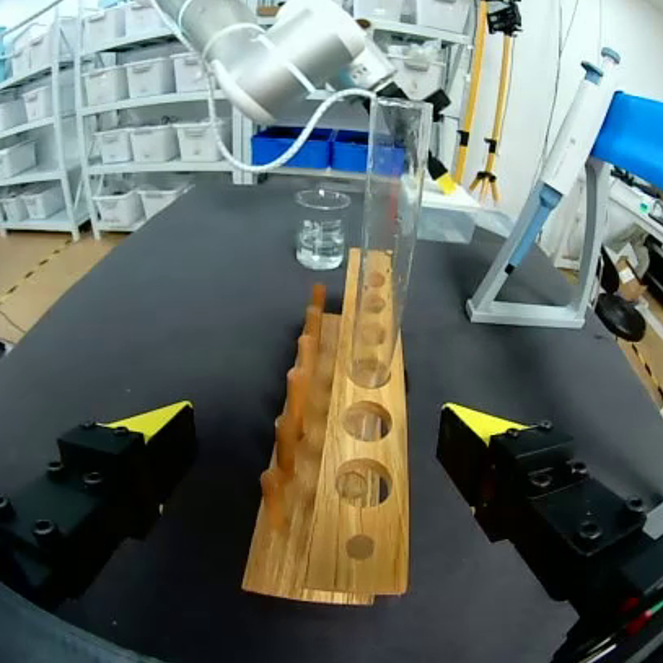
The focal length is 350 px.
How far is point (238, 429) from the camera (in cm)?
22.5
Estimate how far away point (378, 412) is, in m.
0.15
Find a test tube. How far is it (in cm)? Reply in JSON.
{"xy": [401, 122], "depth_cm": 9.9}
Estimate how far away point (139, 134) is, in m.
1.72
